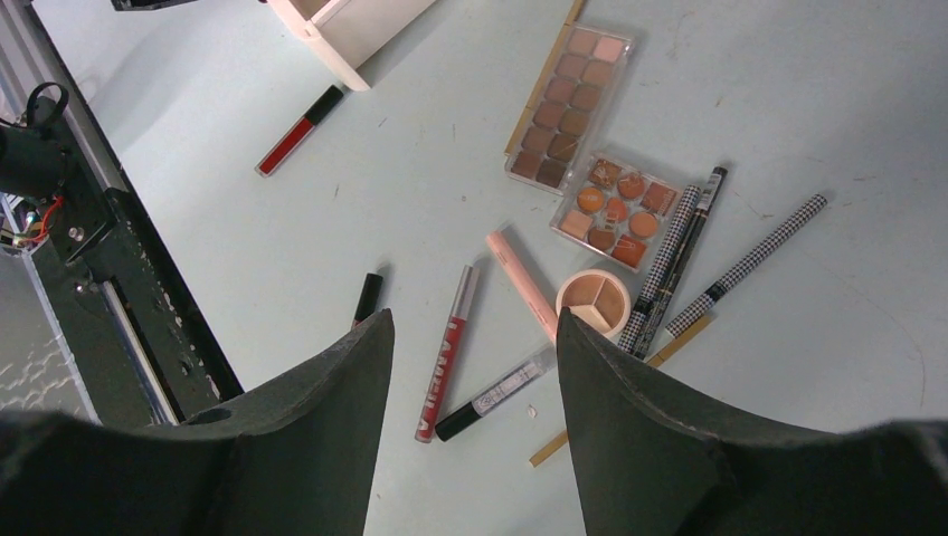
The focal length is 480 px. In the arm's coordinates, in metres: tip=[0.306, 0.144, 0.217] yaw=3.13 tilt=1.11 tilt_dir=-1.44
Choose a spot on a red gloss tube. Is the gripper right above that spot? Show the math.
Red gloss tube: at (468, 278)
Where the gripper would land: (551, 345)
Offset right in the image ≈ -0.059 m
Offset up in the image ≈ 0.050 m
Image right, in the arm's axes = (cos(yaw), sin(yaw)) = (cos(3.13), sin(3.13)) = (-1.000, 0.012)
Image up, in the arm's axes = (-sin(yaw), cos(yaw)) = (-0.012, -1.000)
Move = offset right × image right + offset up × image up = -0.059 × (-1.000, 0.012) + 0.050 × (-0.012, -1.000) = (0.058, -0.051) m
Target = tip + move = (0.306, 0.144) + (0.058, -0.051) = (0.364, 0.093) m
Distance to move = √(0.058² + (-0.051)²) = 0.077 m
Lined up (within 0.02 m)? 0.077 ≥ 0.02, so no
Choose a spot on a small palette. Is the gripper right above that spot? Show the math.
Small palette: at (617, 207)
Where the gripper would land: (551, 345)
Offset right in the image ≈ 0.050 m
Offset up in the image ≈ 0.097 m
Image right, in the arm's axes = (cos(yaw), sin(yaw)) = (cos(3.13), sin(3.13)) = (-1.000, 0.012)
Image up, in the arm's axes = (-sin(yaw), cos(yaw)) = (-0.012, -1.000)
Move = offset right × image right + offset up × image up = 0.050 × (-1.000, 0.012) + 0.097 × (-0.012, -1.000) = (-0.051, -0.096) m
Target = tip + move = (0.306, 0.144) + (-0.051, -0.096) = (0.255, 0.048) m
Distance to move = √((-0.051)² + (-0.096)²) = 0.109 m
Lined up (within 0.02 m)? 0.109 ≥ 0.02, so no
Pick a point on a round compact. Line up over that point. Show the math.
Round compact: at (594, 293)
Where the gripper would land: (551, 345)
Offset right in the image ≈ 0.032 m
Offset up in the image ≈ 0.035 m
Image right, in the arm's axes = (cos(yaw), sin(yaw)) = (cos(3.13), sin(3.13)) = (-1.000, 0.012)
Image up, in the arm's axes = (-sin(yaw), cos(yaw)) = (-0.012, -1.000)
Move = offset right × image right + offset up × image up = 0.032 × (-1.000, 0.012) + 0.035 × (-0.012, -1.000) = (-0.032, -0.035) m
Target = tip + move = (0.306, 0.144) + (-0.032, -0.035) = (0.274, 0.109) m
Distance to move = √((-0.032)² + (-0.035)²) = 0.047 m
Already lined up (within 0.02 m)? 0.047 ≥ 0.02, so no
